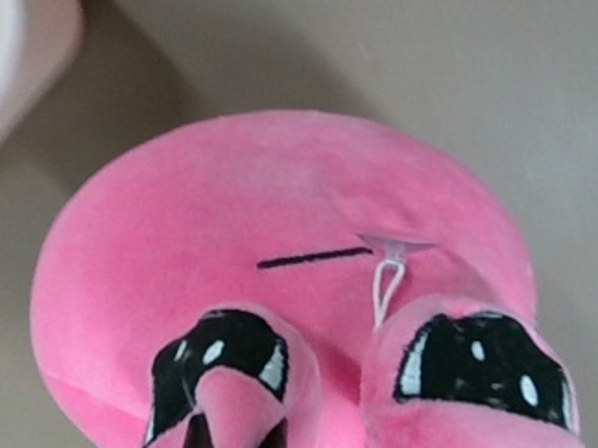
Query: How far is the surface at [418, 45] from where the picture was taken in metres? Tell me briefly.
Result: Estimated at 0.448m.
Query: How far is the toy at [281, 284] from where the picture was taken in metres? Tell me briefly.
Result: Estimated at 0.201m.
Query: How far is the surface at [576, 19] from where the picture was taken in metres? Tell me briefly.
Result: Estimated at 0.433m.
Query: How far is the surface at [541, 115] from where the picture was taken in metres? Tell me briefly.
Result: Estimated at 0.450m.
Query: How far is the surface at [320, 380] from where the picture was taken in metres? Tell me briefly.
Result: Estimated at 0.177m.
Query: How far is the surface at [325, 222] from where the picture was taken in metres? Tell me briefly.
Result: Estimated at 0.210m.
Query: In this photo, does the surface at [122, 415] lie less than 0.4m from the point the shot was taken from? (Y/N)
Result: Y
